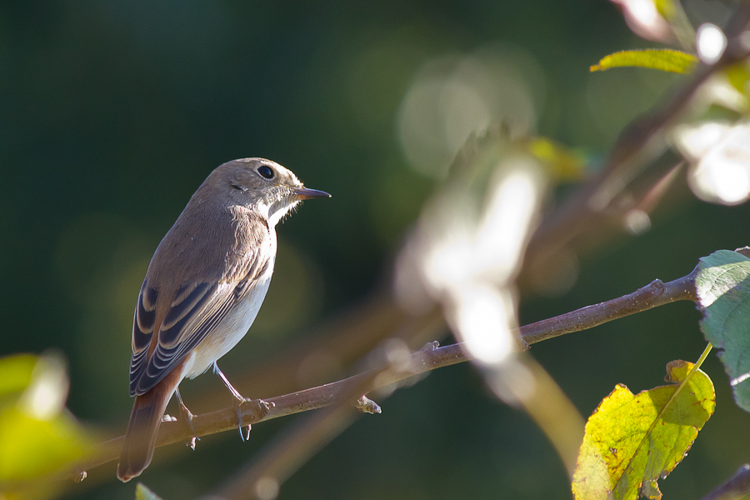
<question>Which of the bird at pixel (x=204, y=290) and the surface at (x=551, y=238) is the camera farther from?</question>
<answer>bird at pixel (x=204, y=290)</answer>
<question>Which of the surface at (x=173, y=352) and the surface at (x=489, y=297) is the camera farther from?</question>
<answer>surface at (x=173, y=352)</answer>
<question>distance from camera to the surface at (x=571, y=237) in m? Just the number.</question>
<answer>0.141</answer>
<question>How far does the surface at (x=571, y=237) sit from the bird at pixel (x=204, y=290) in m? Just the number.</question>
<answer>0.234</answer>
